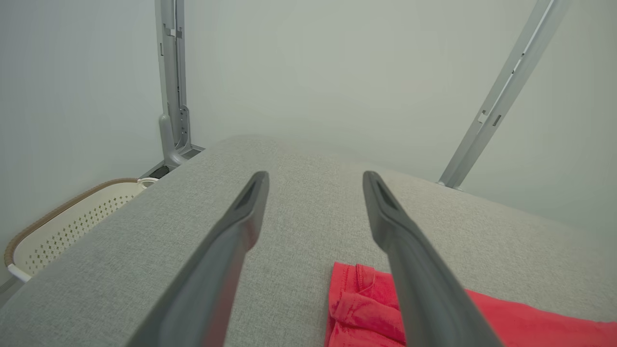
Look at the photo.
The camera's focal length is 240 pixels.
Which is farther out, pixel x=202, y=167 or pixel x=382, y=73? Answer in a sentence. Answer: That would be pixel x=382, y=73.
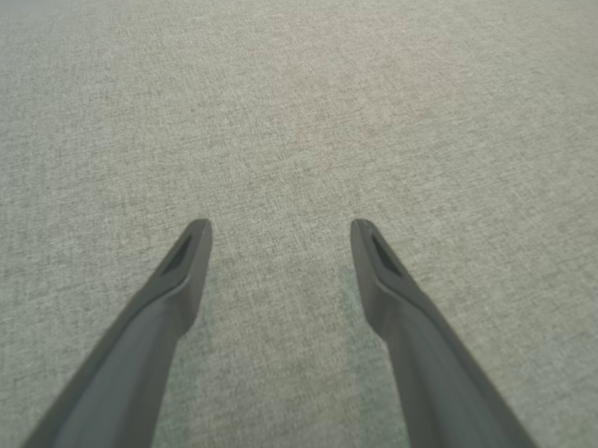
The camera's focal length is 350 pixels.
Which is farther out, pixel x=269, y=263 or pixel x=43, y=38? Answer in a sentence. Answer: That would be pixel x=43, y=38.
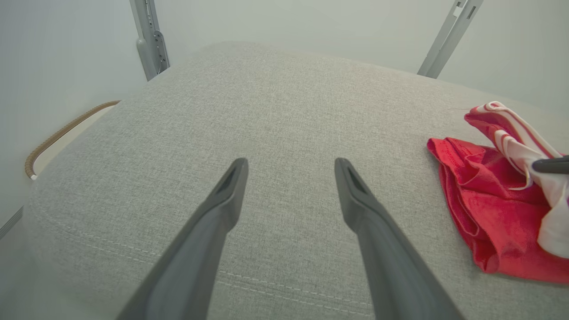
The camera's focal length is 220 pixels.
Which is farther out, pixel x=273, y=152 or pixel x=286, y=214? Answer in a sentence. Answer: That would be pixel x=273, y=152.
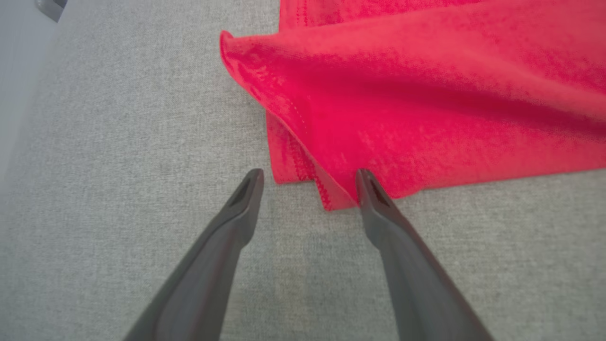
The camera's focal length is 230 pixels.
Which is farther out, pixel x=75, y=213 or pixel x=335, y=66? Answer in a sentence. Answer: That would be pixel x=75, y=213.
